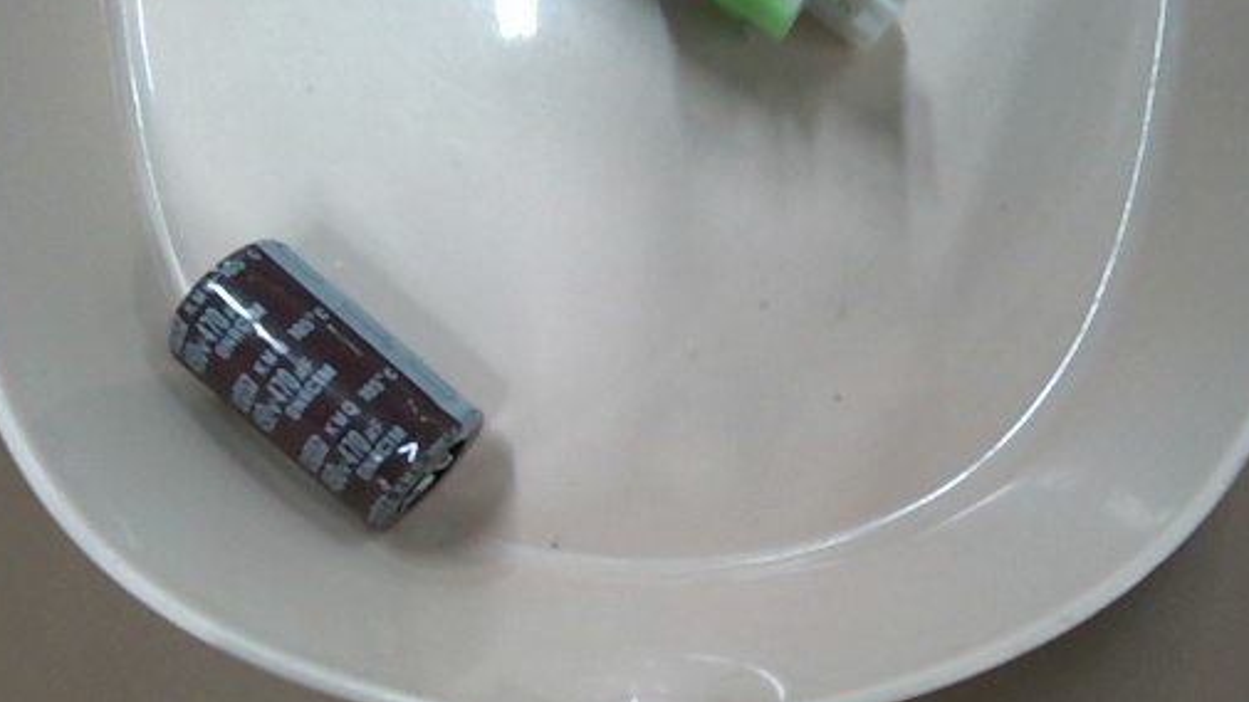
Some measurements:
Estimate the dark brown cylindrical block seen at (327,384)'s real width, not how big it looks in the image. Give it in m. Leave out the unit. 0.030
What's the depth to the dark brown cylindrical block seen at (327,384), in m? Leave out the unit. 0.180
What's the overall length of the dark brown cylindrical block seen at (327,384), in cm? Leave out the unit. 5.7
